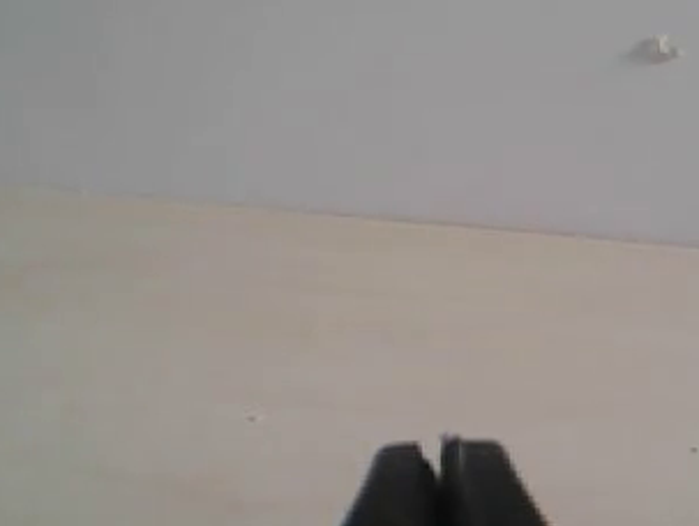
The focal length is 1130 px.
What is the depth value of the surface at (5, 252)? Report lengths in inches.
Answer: Approximately 26.1 in
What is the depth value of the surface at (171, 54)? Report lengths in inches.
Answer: Approximately 27.3 in
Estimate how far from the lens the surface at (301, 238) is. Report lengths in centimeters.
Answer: Approximately 70.7 cm
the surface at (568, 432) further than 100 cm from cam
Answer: No
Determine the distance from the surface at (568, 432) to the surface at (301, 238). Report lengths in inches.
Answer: Approximately 9.4 in
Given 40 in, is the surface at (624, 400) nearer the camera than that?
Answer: Yes
